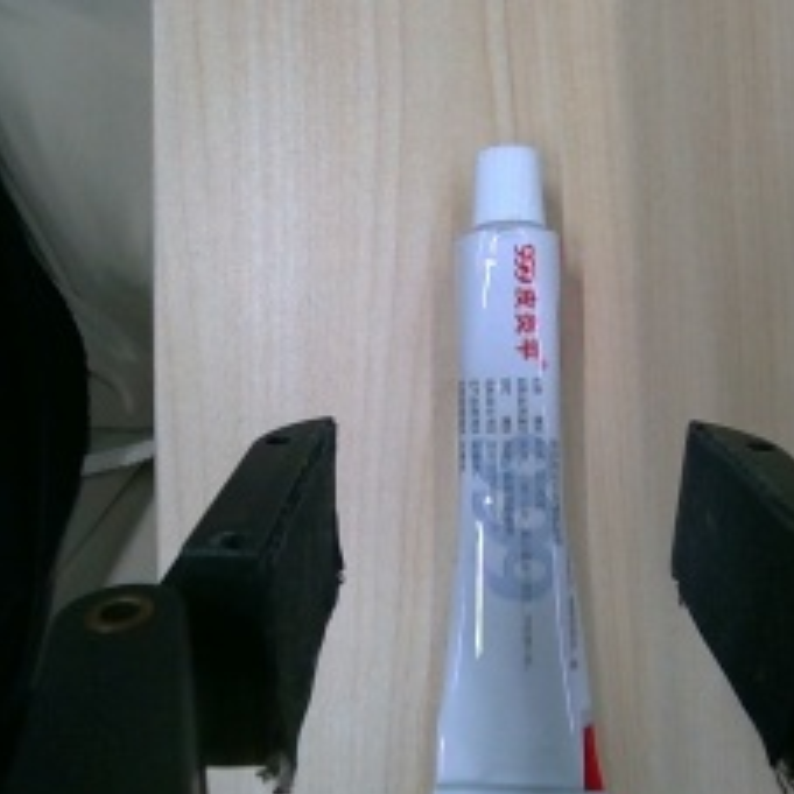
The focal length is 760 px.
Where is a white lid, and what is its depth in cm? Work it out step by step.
Position in the image: (508, 166)
Endpoints: (477, 187), (540, 187)
Apparent span = 540 - 477 = 63 px
True span ~ 1.2 cm
Depth = focal length * true span / apparent span = 760 * 1.2 / 63 = 14.5 cm
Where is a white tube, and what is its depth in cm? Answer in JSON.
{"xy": [519, 781], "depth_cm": 15.1}
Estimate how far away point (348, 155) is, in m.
0.174
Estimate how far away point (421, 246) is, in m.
0.170
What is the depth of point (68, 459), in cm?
26.1
